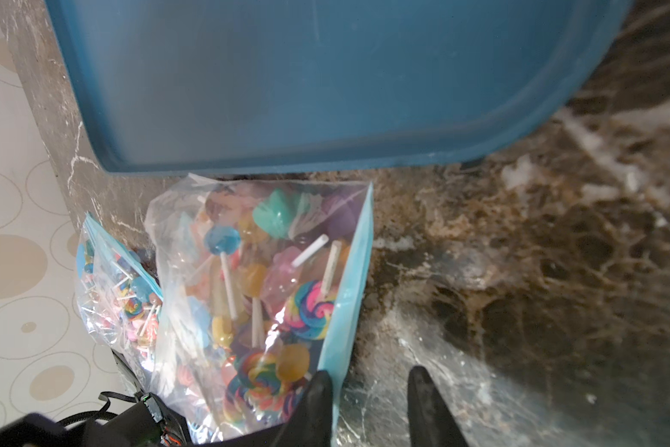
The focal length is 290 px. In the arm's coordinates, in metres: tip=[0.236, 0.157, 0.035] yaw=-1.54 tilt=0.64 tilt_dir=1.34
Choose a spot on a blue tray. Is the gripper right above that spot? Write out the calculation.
Blue tray: at (235, 67)
Spot straight below the gripper: (410, 336)
Gap right in the image ≈ -0.088 m
Gap up in the image ≈ 0.098 m
Image right, in the arm's axes = (cos(yaw), sin(yaw)) = (cos(-1.54), sin(-1.54)) = (0.031, -1.000)
Image up, in the arm's axes = (-sin(yaw), cos(yaw)) = (1.000, 0.031)
Move = gap right × image right + gap up × image up = -0.088 × (0.031, -1.000) + 0.098 × (1.000, 0.031) = (0.095, 0.091) m
Target = tip + move = (0.236, 0.157) + (0.095, 0.091) = (0.331, 0.248) m
Length of the move = √(0.095² + 0.091²) = 0.132 m
Lined up (within 0.02 m)? 0.132 ≥ 0.02, so no
